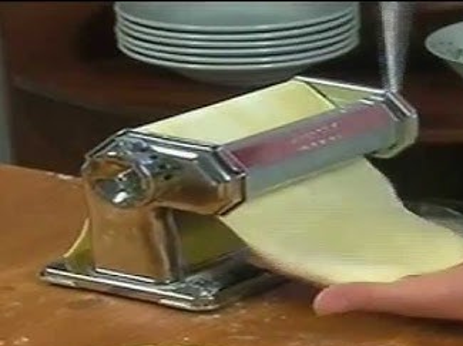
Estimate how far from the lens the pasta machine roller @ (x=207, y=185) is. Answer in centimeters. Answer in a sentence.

The z-distance from the camera to the pasta machine roller @ (x=207, y=185) is 150.6 centimeters.

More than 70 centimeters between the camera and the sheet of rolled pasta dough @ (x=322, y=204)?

yes

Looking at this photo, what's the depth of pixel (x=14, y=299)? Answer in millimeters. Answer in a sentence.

From where the picture was taken, pixel (x=14, y=299) is about 1544 millimeters away.

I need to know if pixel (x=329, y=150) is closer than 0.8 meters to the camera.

no

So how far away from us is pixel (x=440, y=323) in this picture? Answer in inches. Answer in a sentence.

Pixel (x=440, y=323) sits 59.4 inches from the camera.

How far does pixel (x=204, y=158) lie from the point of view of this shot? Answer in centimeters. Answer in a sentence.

Seen from the camera, pixel (x=204, y=158) lies at a depth of 150.8 centimeters.

